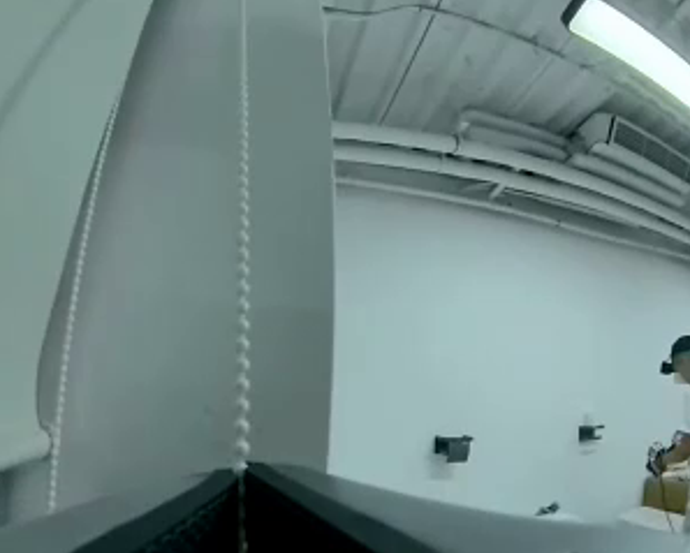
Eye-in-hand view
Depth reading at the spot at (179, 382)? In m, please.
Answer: 0.20 m
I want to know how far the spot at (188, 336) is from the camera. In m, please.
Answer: 0.21 m
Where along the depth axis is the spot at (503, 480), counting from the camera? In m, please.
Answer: 1.85 m
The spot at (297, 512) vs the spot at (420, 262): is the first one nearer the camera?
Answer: yep
